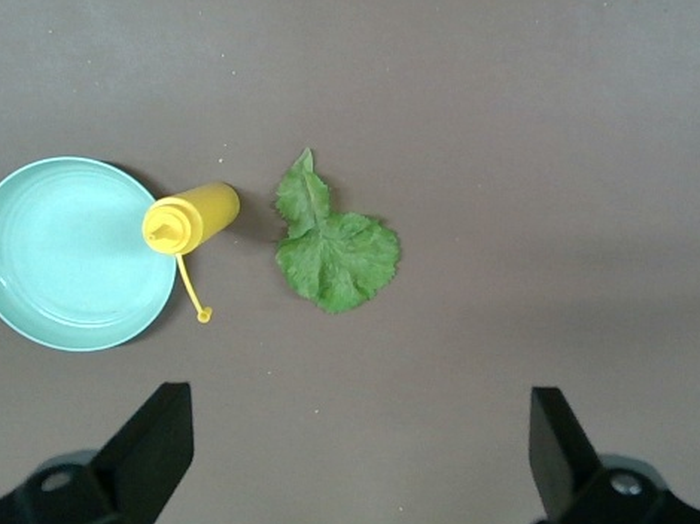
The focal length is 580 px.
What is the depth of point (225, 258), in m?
0.603
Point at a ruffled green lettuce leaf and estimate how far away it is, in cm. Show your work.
Pixel: (329, 250)
Endpoints: (275, 193), (376, 292)
Size in pixels = √((376 − 275)² + (292 − 193)²) = 141 px
Actual size ≈ 14.8 cm
Distance = focal length × actual size ÷ size in pixels = 580 × 14.8 ÷ 141 = 60.9 cm
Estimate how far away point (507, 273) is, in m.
0.621
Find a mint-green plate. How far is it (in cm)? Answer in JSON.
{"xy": [75, 253], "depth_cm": 58.7}
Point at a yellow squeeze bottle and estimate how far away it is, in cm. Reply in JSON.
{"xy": [192, 218], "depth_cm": 45.5}
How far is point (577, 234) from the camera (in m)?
0.619
